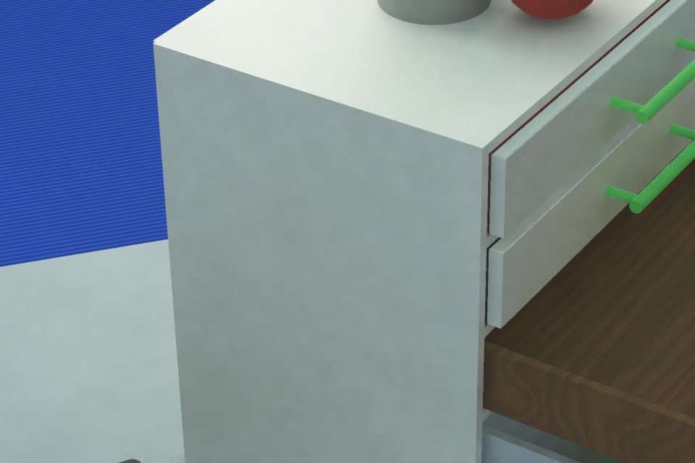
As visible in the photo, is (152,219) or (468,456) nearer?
(468,456)

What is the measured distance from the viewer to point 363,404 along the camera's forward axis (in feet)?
5.443

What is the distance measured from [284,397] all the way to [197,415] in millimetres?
111

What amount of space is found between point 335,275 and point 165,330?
41.9 cm

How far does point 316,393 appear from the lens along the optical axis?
5.528 feet

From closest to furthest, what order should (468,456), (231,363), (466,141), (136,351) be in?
(466,141), (468,456), (231,363), (136,351)

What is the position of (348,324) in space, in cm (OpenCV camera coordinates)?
(0.1, 7.2, 162.5)

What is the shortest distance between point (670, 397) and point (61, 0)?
9.062 feet

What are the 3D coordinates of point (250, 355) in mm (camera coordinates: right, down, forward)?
(-79, 102, 1709)

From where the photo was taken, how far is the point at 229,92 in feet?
5.176

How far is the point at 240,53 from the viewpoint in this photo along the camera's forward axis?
1584mm

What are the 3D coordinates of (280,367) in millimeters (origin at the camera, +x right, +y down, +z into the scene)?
(-54, 111, 1695)

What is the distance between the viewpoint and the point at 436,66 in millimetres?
1563

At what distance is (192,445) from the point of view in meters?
1.810

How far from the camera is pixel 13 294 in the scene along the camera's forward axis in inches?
80.40

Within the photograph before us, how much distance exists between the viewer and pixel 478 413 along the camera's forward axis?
159.3 centimetres

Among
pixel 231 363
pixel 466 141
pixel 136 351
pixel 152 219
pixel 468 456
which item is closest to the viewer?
pixel 466 141

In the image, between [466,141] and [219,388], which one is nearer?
[466,141]

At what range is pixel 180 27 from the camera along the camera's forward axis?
1.623 m

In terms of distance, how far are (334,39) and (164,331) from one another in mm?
484

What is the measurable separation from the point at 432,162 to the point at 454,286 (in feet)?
0.338

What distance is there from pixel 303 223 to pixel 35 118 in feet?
7.416

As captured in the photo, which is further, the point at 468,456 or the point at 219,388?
the point at 219,388
